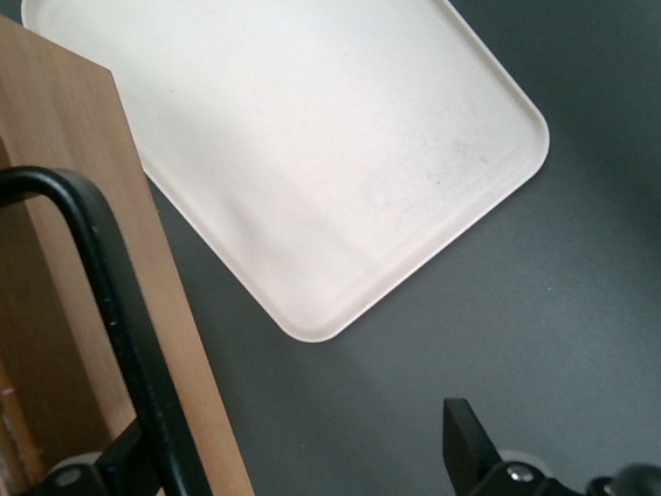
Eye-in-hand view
Prompt: What's the distance from my viewpoint to the point at (351, 414) (inches)?
Response: Around 15.9 in.

Prompt: What's the distance from my viewpoint to the handle at (107, 289) (inches)?
Response: Around 4.5 in.

Prompt: What's the distance from my viewpoint to the point at (43, 242) (inches)?
Response: Around 5.7 in.

Prompt: What's the distance from my viewpoint to the point at (164, 105) (inches)?
Response: Around 14.9 in.

Prompt: What's the distance from my viewpoint to the point at (0, 226) (inches)?
Response: Around 5.1 in.

Prompt: What's the distance from my viewpoint to the point at (255, 388) (inches)?
Response: Around 16.1 in.

Prompt: The handle at (107, 289) from the point at (43, 242), distance (inches)?
Response: Around 1.9 in.

Prompt: Quick one: depth of the point at (449, 360) (inches)?
Response: Around 15.2 in.

